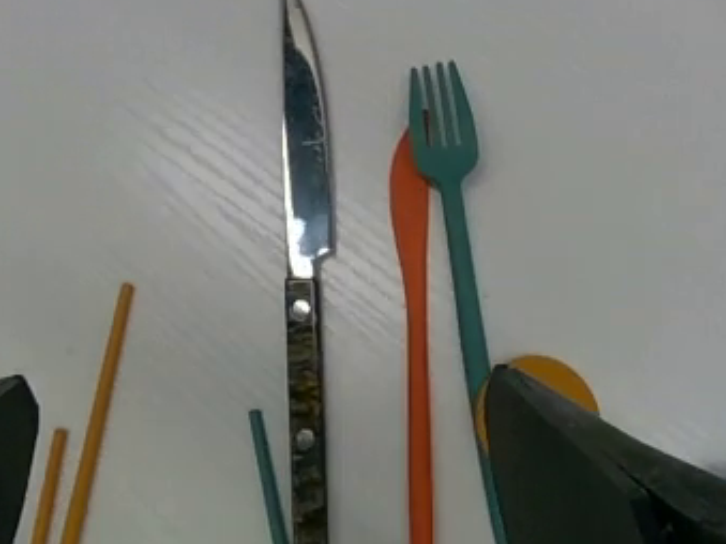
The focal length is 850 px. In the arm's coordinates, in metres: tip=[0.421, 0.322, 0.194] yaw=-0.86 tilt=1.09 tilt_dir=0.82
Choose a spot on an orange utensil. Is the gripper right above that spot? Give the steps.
Orange utensil: at (405, 183)
Spot straight below the gripper: (365, 424)
Gap right in the picture ≈ 0.017 m
Gap up in the picture ≈ 0.086 m
Picture right, in the arm's axes = (cos(yaw), sin(yaw)) = (cos(-0.86), sin(-0.86)) = (0.652, -0.758)
Picture up, in the arm's axes = (-sin(yaw), cos(yaw)) = (0.758, 0.652)
Move = gap right × picture right + gap up × picture up = 0.017 × (0.652, -0.758) + 0.086 × (0.758, 0.652) = (0.076, 0.043) m
Goal = tip + move = (0.421, 0.322) + (0.076, 0.043) = (0.497, 0.365) m
Distance to move = √(0.076² + 0.043²) = 0.087 m
Lined up (within 0.02 m)? 0.087 ≥ 0.02, so no
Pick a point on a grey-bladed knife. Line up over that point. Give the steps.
Grey-bladed knife: at (307, 103)
Spot straight below the gripper: (365, 424)
Gap right in the picture ≈ -0.017 m
Gap up in the picture ≈ 0.118 m
Picture right, in the arm's axes = (cos(yaw), sin(yaw)) = (cos(-0.86), sin(-0.86)) = (0.652, -0.758)
Picture up, in the arm's axes = (-sin(yaw), cos(yaw)) = (0.758, 0.652)
Move = gap right × picture right + gap up × picture up = -0.017 × (0.652, -0.758) + 0.118 × (0.758, 0.652) = (0.078, 0.090) m
Goal = tip + move = (0.421, 0.322) + (0.078, 0.090) = (0.499, 0.412) m
Distance to move = √(0.078² + 0.090²) = 0.119 m
Lined up before the move (within 0.02 m)? 0.119 ≥ 0.02, so no
